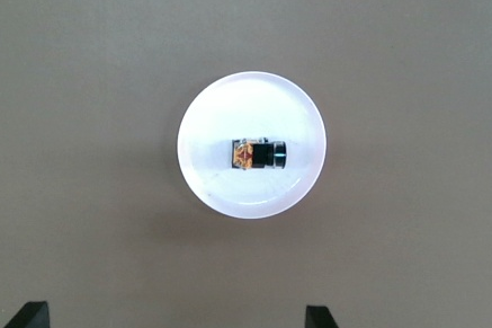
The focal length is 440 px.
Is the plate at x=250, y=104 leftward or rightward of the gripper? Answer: Right, I think.
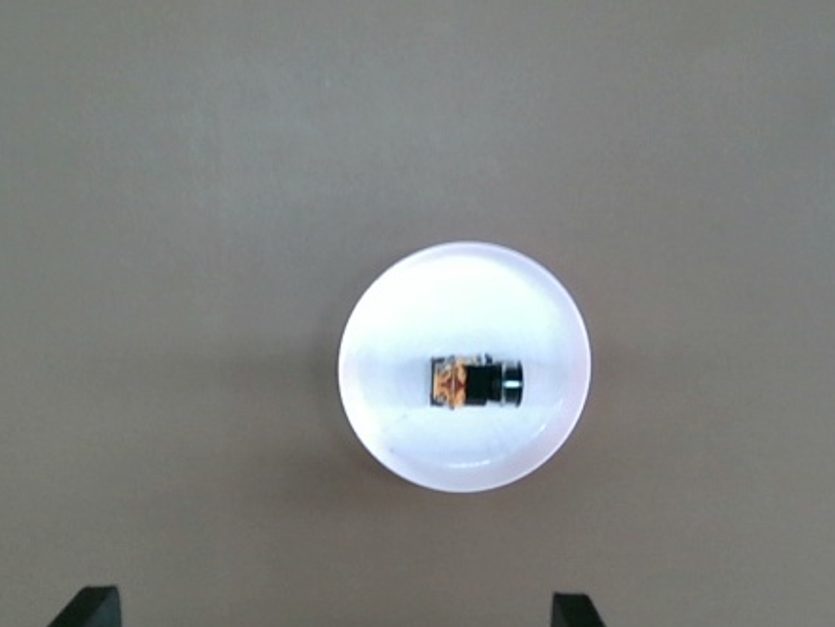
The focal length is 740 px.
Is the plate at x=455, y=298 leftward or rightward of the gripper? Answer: Right, I think.
